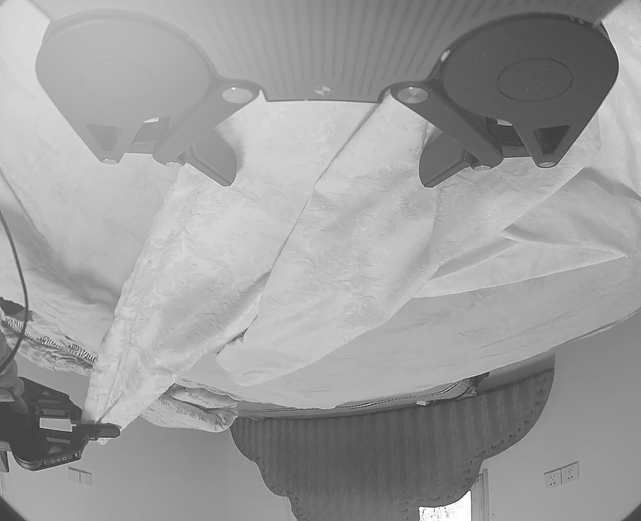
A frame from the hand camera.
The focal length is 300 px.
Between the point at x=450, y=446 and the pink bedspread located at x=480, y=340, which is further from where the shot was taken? the point at x=450, y=446
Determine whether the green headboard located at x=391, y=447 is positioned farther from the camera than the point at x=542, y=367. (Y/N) Y
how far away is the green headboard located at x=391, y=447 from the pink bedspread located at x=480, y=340 about 129.4 centimetres
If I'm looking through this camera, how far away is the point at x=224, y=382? about 58.7 centimetres
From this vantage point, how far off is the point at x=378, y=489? about 122.3 centimetres
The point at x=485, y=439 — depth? about 106.2 centimetres
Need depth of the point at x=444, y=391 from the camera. about 104.1 centimetres
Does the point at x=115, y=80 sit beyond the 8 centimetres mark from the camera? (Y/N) N
